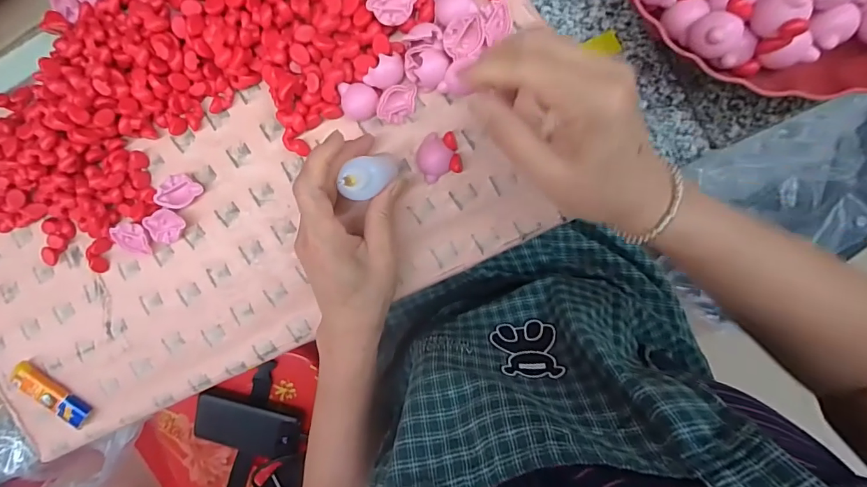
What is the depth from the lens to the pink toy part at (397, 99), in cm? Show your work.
Edge pixels: (397, 84), (397, 123)
Real span across the view: about 3.0 cm
Apparent span = 123 - 84 = 39 px
Focal length: about 440 px
Depth = focal length * real span / apparent span = 440 * 3.0 / 39 = 33.8 cm
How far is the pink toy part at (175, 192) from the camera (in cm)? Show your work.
Edge pixels: (160, 206), (192, 178)
Real span across the view: about 3.6 cm
Apparent span = sqrt((192 - 160)^2 + (206 - 178)^2) = 43 px
Depth = focal length * real span / apparent span = 440 * 3.6 / 43 = 36.8 cm
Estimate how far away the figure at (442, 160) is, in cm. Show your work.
Edge pixels: (430, 134), (441, 177)
Real span across the view: about 3.5 cm
Apparent span = sqrt((441 - 430)^2 + (177 - 134)^2) = 44 px
Depth = focal length * real span / apparent span = 440 * 3.5 / 44 = 35.0 cm
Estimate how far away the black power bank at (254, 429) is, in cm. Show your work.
Edge pixels: (195, 412), (299, 444)
Real span across the view: about 16.0 cm
Apparent span = sqrt((299 - 195)^2 + (444 - 412)^2) = 109 px
Depth = focal length * real span / apparent span = 440 * 16.0 / 109 = 64.6 cm
